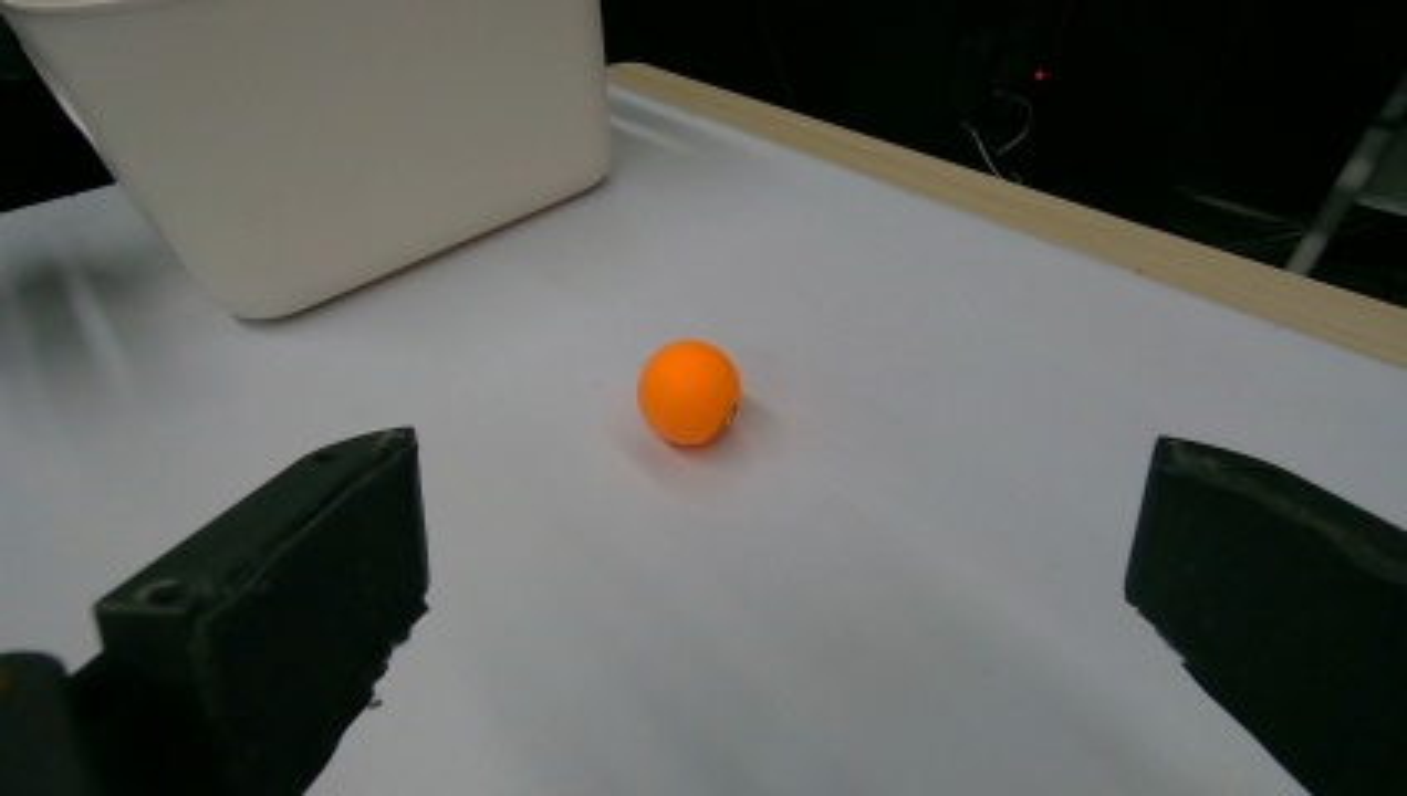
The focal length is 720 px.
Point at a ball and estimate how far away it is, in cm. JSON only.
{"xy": [691, 393], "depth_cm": 26.1}
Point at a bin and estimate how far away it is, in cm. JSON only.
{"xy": [366, 134], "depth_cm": 33.6}
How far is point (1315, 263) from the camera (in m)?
1.313
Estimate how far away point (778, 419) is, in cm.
29.5
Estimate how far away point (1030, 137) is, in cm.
152.0
